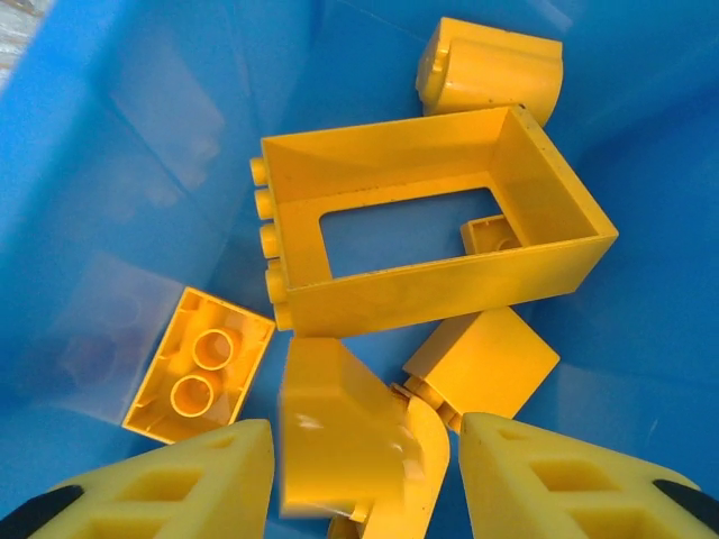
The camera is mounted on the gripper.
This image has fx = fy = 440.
> How far is the frame brick at x=433, y=225 from where the picture was taken? Roughly is fine.
It's roughly 18 centimetres from the lens.
> depth of the bin at x=101, y=168
Roughly is fine.
It's 7 centimetres away.
> Relative to the camera, is the spot at x=269, y=195 nearer than the curved orange brick at x=348, y=444?
No
> Which one is farther, camera-wise: the spot at x=618, y=382 or the spot at x=352, y=58?
The spot at x=352, y=58 is further away.
> Can you tell me whether the spot at x=248, y=184 or the spot at x=220, y=437 is closer to the camera?
Closer: the spot at x=220, y=437
> Q: distance between the frame brick at x=433, y=225 and the curved orange brick at x=348, y=444? Roughly is fine.
Looks like 11 centimetres.
> Need depth of the spot at x=691, y=320 from the camera. Roughly is fine.
Somewhere near 11 centimetres.
